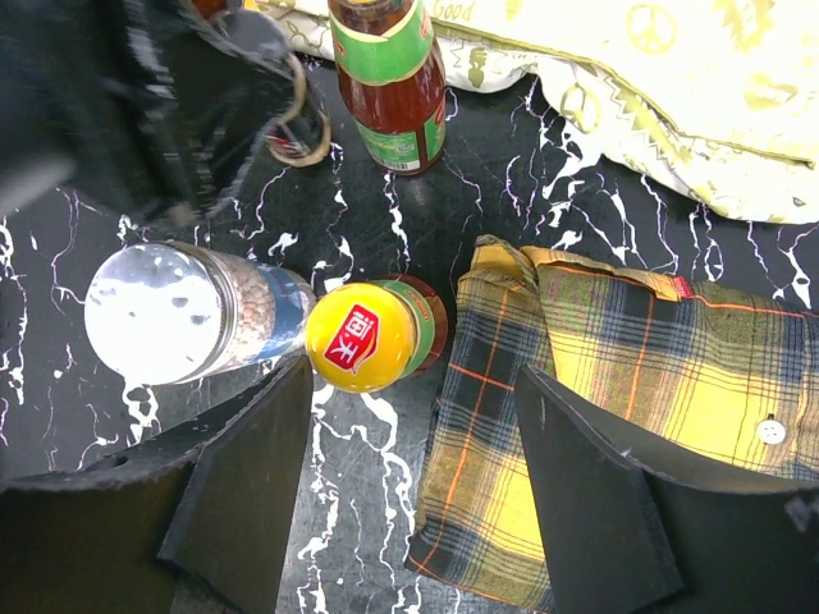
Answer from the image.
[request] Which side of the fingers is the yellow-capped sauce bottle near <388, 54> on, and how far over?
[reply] Left by 8 millimetres
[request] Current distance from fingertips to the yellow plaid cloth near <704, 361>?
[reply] ~203 millimetres
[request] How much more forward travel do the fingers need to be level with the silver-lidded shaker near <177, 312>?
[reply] ~43 millimetres
